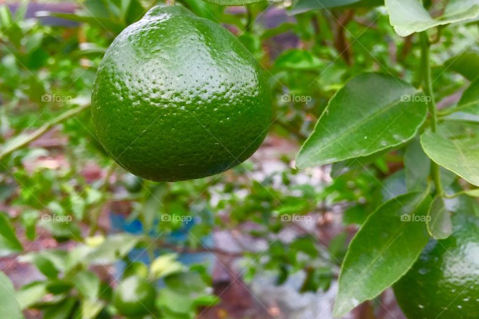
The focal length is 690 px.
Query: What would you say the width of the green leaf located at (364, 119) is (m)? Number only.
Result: 0.027
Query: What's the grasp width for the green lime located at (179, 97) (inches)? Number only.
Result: 2.3
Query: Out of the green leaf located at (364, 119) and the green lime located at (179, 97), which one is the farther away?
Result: green leaf
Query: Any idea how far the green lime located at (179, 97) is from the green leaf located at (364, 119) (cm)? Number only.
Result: 7.5
